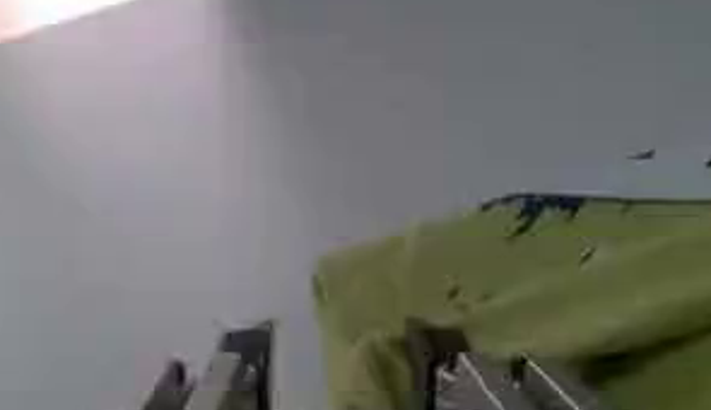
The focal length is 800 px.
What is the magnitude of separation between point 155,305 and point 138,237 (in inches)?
2.00

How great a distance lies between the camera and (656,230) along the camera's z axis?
267 millimetres

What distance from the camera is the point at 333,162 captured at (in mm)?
362

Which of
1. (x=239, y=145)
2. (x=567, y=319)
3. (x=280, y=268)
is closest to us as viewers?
(x=567, y=319)

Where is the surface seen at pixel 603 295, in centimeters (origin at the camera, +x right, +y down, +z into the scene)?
(7.2, 2.6, 24.2)

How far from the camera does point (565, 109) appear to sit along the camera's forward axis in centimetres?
35.2

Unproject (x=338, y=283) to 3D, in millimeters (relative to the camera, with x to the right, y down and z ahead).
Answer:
(-6, 27, 277)

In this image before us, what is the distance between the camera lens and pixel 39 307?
32.9 cm

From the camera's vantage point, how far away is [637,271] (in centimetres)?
24.5

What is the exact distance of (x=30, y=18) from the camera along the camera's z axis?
1700 millimetres

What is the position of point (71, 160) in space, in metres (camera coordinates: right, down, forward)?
(-0.158, -0.025, 0.430)

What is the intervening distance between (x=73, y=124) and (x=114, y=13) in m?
0.185

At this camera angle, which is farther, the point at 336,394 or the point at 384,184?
the point at 384,184

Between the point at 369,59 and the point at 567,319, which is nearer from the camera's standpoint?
the point at 567,319

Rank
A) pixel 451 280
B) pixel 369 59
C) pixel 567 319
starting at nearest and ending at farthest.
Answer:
1. pixel 567 319
2. pixel 451 280
3. pixel 369 59

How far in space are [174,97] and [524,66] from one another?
20.1cm

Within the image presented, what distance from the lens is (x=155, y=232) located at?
1.159ft

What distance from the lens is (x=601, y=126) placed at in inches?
13.22

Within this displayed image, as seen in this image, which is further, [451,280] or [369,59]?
[369,59]

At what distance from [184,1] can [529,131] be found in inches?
13.75

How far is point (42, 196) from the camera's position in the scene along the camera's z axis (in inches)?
15.96

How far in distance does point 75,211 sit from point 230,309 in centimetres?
12.8

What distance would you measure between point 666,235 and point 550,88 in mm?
127
